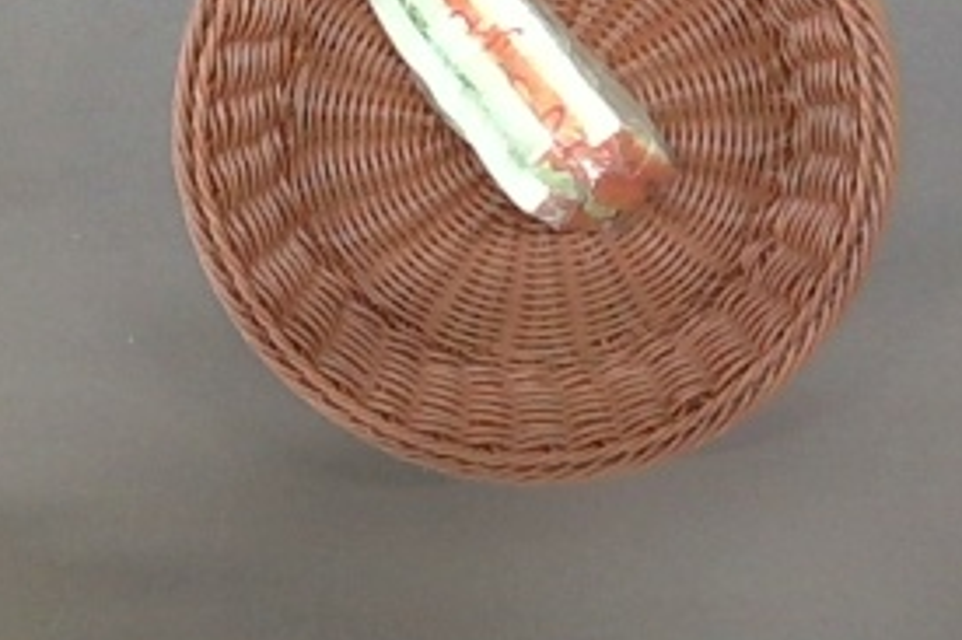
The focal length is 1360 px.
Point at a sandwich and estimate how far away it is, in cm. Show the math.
Position in the image: (519, 68)
Opposite edges: (453, 127), (561, 28)
Size in pixels = sqrt((561 - 453)**2 + (127 - 28)**2) = 147 px
Actual size ~ 5.4 cm
Distance = focal length * actual size / size in pixels = 1360 * 5.4 / 147 = 50.0 cm
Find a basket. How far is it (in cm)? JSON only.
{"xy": [292, 288], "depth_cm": 58.3}
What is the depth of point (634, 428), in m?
0.585
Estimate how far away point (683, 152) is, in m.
0.592
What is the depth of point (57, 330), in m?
0.617
